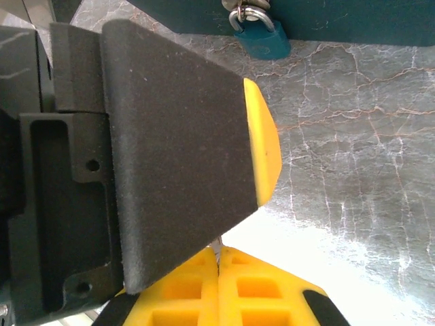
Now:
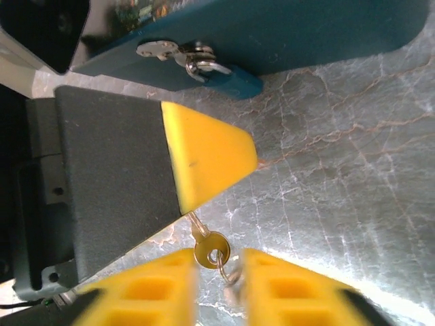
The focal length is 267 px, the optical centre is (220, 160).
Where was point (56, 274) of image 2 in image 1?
moved
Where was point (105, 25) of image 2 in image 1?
out of view
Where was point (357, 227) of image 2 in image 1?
[358, 197]
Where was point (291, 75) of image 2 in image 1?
[323, 46]
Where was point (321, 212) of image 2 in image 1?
[327, 180]
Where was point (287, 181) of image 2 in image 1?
[298, 148]
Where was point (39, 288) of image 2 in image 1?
moved
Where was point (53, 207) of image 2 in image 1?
moved
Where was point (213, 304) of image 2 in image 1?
hidden
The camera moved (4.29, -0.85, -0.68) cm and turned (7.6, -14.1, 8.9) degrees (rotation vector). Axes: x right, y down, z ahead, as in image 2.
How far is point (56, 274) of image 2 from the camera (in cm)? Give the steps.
In image 1: it moved, so can't triangulate
Depth by eye ~ 8.0 cm
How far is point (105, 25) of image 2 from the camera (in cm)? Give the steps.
In image 1: out of view, so can't triangulate
Depth by eye ~ 12.2 cm
